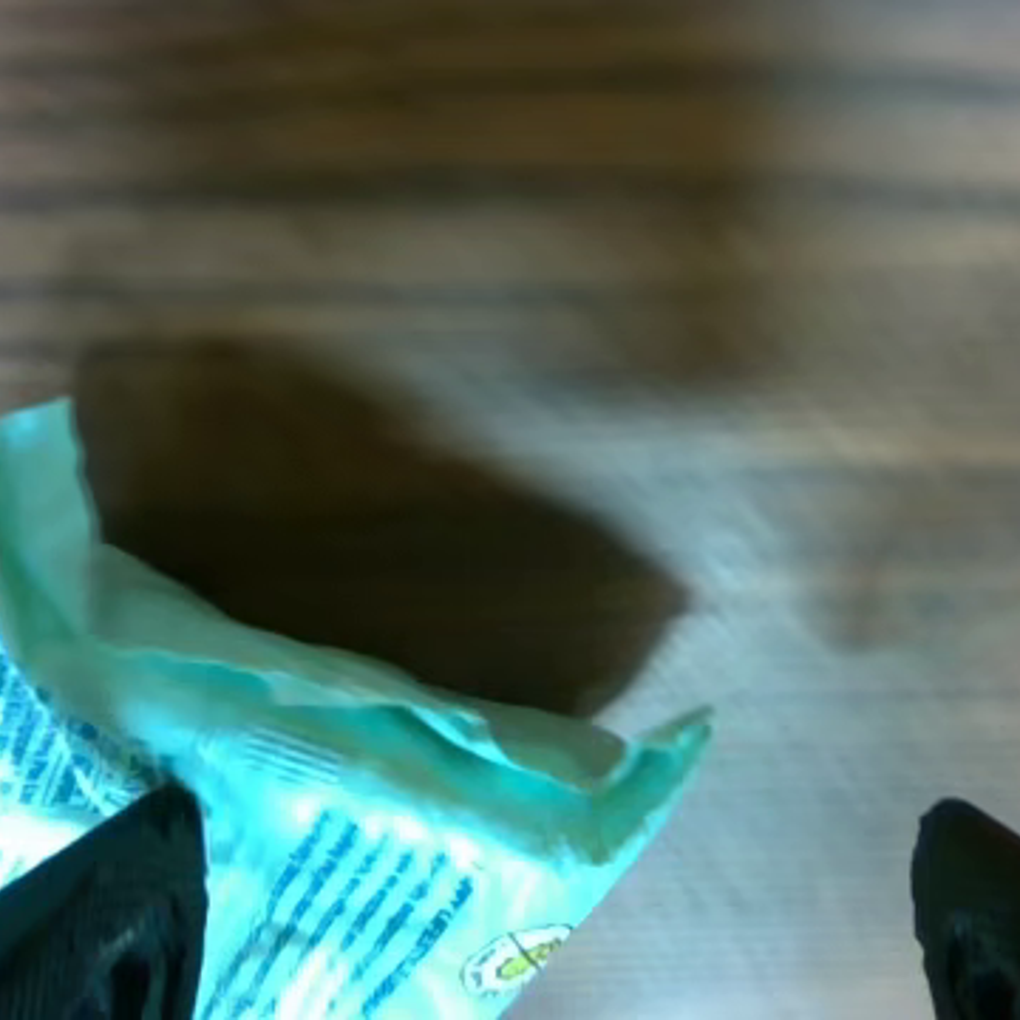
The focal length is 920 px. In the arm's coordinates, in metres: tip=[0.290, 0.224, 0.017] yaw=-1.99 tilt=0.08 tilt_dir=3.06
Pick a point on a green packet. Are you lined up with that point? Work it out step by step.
Green packet: pixel (432, 820)
Spot straight below the gripper: (582, 842)
Gap right in the image ~ -0.015 m
Gap up in the image ~ 0.006 m
Image right, in the arm's axes = (cos(yaw), sin(yaw)) = (cos(-1.99), sin(-1.99)) = (-0.407, -0.913)
Image up, in the arm's axes = (-sin(yaw), cos(yaw)) = (0.913, -0.407)
Move = gap right * image right + gap up * image up = -0.015 * (-0.407, -0.913) + 0.006 * (0.913, -0.407) = (0.012, 0.011) m
New position = tip + move = (0.290, 0.224) + (0.012, 0.011) = (0.302, 0.235) m
Distance to move = sqrt(0.012**2 + 0.011**2) = 0.016 m
Lined up (within 0.02 m)? 0.016 < 0.02, so yes
